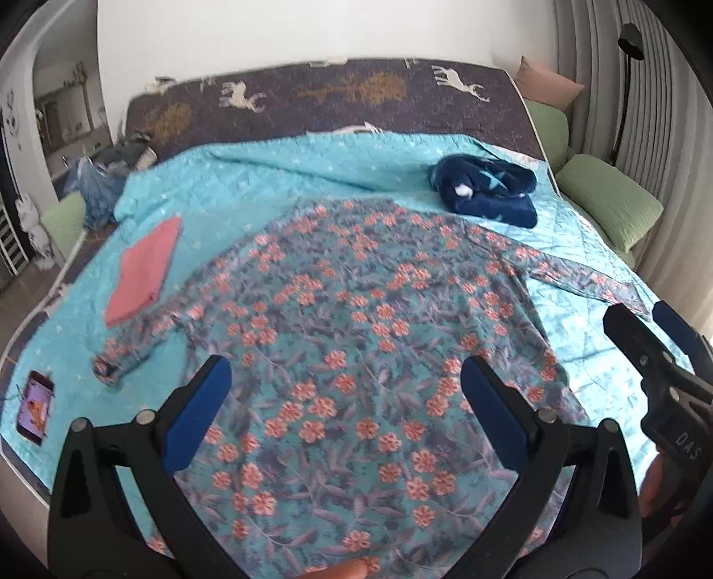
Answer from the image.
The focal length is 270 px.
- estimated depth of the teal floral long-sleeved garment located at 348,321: 28.3 cm
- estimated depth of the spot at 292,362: 24.5 cm
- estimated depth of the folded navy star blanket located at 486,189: 43.1 cm
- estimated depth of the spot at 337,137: 80.7 cm
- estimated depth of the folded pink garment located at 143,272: 46.8 cm
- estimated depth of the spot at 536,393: 19.4 cm
